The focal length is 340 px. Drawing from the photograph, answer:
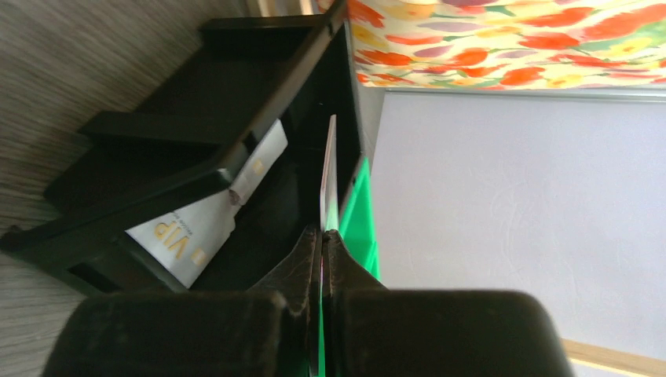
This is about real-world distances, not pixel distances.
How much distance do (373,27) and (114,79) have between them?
0.15m

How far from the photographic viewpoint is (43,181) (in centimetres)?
12.7

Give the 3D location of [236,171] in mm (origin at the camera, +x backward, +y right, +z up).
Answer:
(-109, -30, 7)

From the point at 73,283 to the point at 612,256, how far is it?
694 mm

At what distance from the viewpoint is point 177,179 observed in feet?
0.34

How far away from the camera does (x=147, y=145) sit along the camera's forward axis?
0.13 metres

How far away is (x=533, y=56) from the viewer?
25.5cm

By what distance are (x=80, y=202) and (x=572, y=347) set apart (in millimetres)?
543

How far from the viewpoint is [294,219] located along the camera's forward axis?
234 mm

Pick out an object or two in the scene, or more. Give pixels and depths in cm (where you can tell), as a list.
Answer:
- white VIP card (188,228): 19.2 cm
- black bin (196,110)

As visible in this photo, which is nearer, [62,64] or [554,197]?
[62,64]

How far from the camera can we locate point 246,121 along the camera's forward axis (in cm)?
11.6

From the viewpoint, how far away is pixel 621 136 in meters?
0.58

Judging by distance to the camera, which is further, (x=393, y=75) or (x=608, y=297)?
(x=608, y=297)

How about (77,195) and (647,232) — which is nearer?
(77,195)

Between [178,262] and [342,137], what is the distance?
0.458 ft

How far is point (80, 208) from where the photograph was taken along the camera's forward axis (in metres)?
0.11

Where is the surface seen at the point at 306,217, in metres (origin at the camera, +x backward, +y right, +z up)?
(-0.232, -0.015, -0.017)
